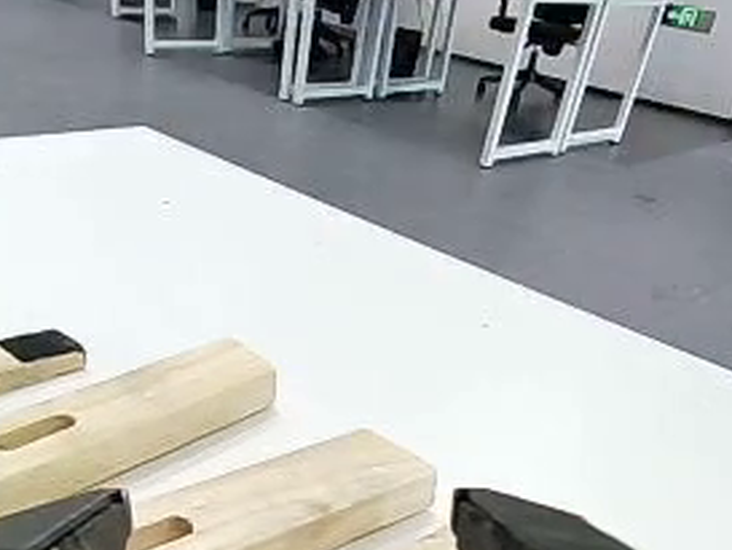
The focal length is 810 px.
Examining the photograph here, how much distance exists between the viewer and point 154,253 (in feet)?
1.598

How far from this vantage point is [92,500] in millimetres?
81

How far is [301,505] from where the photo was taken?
0.249m

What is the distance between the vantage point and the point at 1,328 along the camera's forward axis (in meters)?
0.376

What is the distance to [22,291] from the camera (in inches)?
16.42

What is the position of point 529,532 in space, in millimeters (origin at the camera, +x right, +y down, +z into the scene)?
(15, 23, 72)

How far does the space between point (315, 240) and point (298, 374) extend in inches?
6.96

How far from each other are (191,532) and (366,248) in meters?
0.321

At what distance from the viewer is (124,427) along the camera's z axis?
27.5 centimetres

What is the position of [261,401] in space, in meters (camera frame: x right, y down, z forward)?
(-0.043, 0.051, 0.332)

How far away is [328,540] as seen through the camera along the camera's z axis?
24.8 cm

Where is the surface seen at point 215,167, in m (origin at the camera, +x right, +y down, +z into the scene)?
(-0.116, -0.080, 0.652)

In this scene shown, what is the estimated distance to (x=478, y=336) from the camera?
0.439m

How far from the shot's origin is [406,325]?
442mm
